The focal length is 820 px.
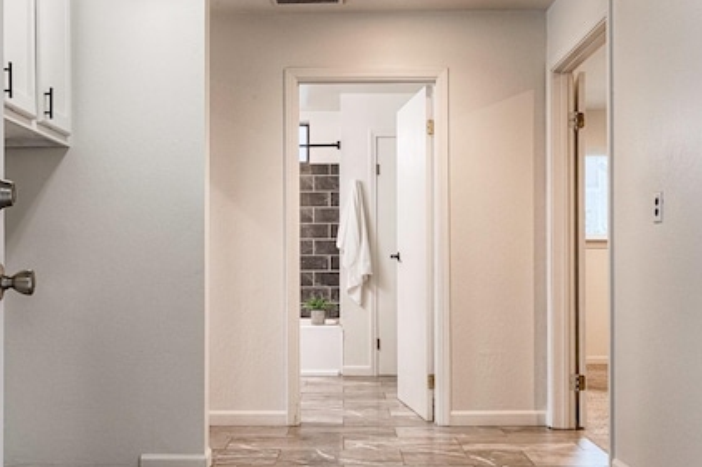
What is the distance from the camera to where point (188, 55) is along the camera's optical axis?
343cm

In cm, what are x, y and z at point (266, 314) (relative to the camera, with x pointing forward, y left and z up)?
(435, 45, -44)

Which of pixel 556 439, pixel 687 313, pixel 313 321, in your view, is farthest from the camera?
pixel 313 321

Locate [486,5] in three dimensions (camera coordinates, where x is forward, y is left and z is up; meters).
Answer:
(4.43, -0.72, 1.21)

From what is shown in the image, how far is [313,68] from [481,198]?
3.78 feet

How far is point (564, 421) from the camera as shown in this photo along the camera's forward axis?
4.34 metres

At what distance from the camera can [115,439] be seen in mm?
3373

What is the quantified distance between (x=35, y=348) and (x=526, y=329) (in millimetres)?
2513

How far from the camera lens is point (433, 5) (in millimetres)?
4400

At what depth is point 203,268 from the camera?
3.41 meters

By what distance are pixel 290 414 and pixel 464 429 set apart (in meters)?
0.94

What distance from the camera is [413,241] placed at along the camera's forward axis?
4.85 metres

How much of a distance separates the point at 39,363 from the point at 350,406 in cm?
221

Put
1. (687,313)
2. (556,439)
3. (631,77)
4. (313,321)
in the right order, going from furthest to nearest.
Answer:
(313,321)
(556,439)
(631,77)
(687,313)

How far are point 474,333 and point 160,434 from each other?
1.85 metres

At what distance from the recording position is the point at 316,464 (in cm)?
352

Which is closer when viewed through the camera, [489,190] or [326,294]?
[489,190]

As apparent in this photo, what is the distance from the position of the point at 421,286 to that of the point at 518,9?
1.61m

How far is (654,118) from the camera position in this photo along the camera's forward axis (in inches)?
116

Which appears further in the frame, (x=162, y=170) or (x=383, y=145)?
(x=383, y=145)

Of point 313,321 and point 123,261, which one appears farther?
point 313,321

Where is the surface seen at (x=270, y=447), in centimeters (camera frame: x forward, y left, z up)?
(384, 39, -102)

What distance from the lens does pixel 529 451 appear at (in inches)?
149
